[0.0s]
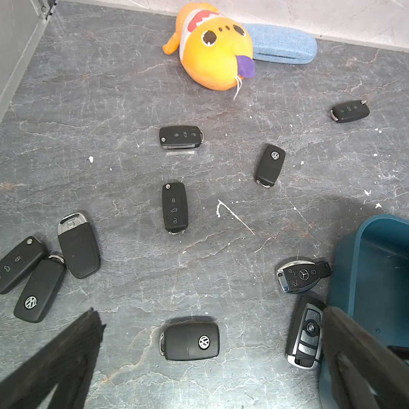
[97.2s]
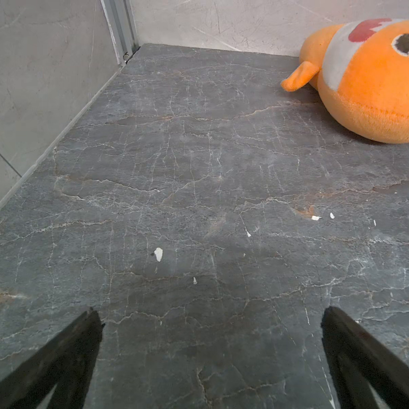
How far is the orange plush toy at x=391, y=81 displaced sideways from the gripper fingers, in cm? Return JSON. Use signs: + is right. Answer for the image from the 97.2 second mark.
{"right_cm": 13.9}
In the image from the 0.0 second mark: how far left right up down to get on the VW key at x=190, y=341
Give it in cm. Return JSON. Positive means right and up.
{"right_cm": -2.4, "up_cm": -16.9}
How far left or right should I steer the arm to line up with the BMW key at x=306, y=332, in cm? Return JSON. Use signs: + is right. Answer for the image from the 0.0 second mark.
{"right_cm": 11.5}
